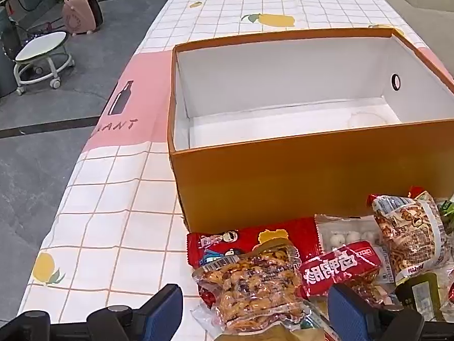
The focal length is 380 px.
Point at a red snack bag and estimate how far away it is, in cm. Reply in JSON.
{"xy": [356, 259], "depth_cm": 31.6}
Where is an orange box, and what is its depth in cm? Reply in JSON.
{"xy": [262, 146], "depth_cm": 30.3}
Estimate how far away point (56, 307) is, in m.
0.329
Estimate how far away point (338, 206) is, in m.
0.372
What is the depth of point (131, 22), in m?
1.923
